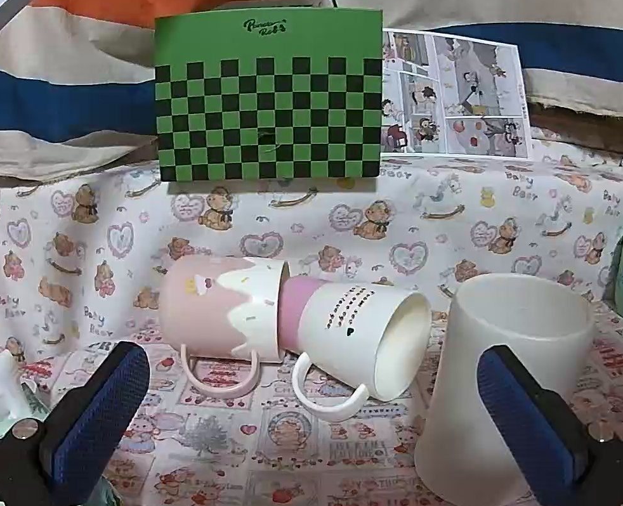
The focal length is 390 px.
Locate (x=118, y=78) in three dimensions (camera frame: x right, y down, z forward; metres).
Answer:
(-0.185, -0.165, 0.313)

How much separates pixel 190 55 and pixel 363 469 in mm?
302

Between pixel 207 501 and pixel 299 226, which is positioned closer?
pixel 207 501

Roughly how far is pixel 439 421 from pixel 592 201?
30.8cm

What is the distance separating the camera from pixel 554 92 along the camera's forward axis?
38.7 centimetres

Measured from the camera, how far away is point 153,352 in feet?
1.03

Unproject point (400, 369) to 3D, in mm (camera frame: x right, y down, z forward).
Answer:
(66, 88, 280)

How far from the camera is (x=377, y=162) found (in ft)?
0.96

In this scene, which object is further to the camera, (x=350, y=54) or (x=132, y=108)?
(x=132, y=108)

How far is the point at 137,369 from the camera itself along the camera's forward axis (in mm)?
98

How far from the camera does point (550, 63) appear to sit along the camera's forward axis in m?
0.38

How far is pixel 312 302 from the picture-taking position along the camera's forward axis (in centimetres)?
27.9

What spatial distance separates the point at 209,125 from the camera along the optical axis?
274 millimetres

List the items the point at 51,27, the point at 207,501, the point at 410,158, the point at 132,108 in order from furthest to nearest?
1. the point at 410,158
2. the point at 132,108
3. the point at 51,27
4. the point at 207,501

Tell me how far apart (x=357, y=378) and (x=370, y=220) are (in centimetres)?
14.0

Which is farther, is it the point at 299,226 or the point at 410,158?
the point at 410,158

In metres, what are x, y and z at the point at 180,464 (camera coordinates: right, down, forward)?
(-0.078, 0.128, 0.200)

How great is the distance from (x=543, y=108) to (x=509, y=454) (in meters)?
0.46

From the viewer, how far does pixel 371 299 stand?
0.826 ft

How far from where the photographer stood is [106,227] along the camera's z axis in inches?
12.65

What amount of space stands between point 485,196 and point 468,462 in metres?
0.24

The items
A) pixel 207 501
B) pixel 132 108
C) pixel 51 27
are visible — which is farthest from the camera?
pixel 132 108

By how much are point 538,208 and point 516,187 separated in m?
0.03
